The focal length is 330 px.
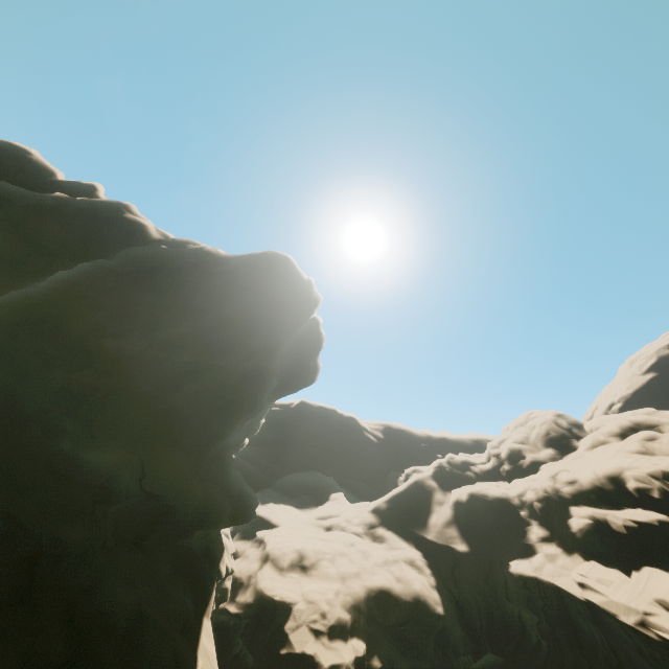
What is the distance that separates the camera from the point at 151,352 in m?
16.5

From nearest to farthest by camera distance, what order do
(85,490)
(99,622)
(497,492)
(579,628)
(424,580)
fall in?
1. (99,622)
2. (85,490)
3. (579,628)
4. (424,580)
5. (497,492)

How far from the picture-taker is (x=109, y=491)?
12.0 meters

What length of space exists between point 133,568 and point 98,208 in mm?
23558

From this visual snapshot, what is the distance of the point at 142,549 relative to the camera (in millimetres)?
12406

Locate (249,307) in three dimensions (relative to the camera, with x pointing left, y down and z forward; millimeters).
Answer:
(4986, -1560, 19578)

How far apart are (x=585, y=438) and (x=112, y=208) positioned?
43548mm

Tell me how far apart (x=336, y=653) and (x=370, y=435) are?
136 ft

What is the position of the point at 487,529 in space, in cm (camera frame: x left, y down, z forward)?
(-1292, 1645, 2822)

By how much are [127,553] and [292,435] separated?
43.7m

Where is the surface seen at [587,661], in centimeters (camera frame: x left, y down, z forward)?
(-1427, 1839, 1883)

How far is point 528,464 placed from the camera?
32281mm

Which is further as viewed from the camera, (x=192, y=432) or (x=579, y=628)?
(x=579, y=628)

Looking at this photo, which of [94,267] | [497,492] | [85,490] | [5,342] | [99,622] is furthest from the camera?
[497,492]

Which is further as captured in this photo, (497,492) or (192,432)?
(497,492)

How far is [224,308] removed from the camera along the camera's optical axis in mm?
19062

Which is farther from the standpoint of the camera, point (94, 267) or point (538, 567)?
point (538, 567)

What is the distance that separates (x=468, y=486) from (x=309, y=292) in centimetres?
2288

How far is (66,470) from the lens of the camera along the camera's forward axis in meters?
12.0

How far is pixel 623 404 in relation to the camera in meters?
63.0

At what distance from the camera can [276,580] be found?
21.9 meters

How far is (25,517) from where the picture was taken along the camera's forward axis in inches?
392

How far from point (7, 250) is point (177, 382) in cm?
1311
